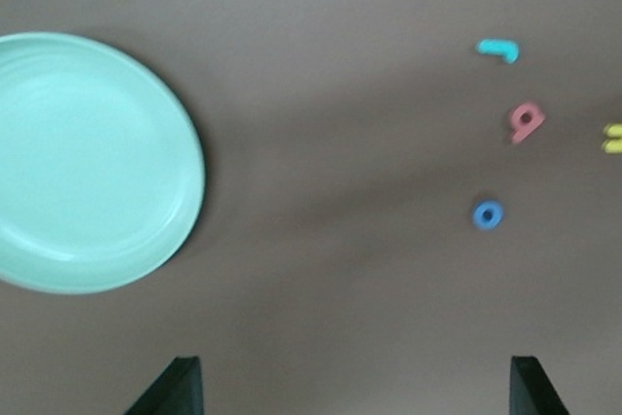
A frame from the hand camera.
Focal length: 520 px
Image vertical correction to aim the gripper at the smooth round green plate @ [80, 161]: up
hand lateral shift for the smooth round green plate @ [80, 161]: left 23.1 cm
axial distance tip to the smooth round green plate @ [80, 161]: 24.2 cm
